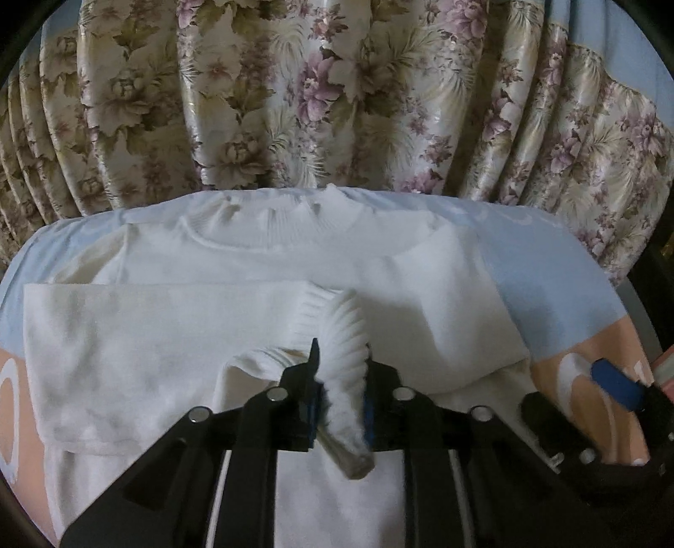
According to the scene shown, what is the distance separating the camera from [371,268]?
0.209 metres

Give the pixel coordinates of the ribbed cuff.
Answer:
(343, 337)

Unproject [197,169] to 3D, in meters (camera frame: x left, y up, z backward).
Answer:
(0.276, 0.212, -0.427)

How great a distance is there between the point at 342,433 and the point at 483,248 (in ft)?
0.819

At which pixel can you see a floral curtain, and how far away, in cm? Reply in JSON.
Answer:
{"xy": [337, 105], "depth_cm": 32.7}

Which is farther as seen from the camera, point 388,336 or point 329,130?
point 329,130

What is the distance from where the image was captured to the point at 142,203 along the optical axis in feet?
1.375

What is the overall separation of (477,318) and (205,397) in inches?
7.47

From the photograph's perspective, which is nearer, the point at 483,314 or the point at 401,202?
the point at 483,314

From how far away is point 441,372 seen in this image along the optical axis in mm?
148

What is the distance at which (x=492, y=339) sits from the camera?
16.1cm

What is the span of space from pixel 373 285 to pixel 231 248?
0.126 metres

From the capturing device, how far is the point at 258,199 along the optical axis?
267 millimetres

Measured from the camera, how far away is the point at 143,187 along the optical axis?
406 millimetres

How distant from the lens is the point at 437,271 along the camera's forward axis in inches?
7.65

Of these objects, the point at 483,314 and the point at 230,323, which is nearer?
the point at 230,323

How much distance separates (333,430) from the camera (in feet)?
0.236

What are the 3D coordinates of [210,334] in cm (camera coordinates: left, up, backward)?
(7.7, -3.5, -14.2)

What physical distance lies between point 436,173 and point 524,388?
0.396 meters

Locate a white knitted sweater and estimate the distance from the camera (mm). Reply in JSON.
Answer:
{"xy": [252, 261], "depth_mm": 204}
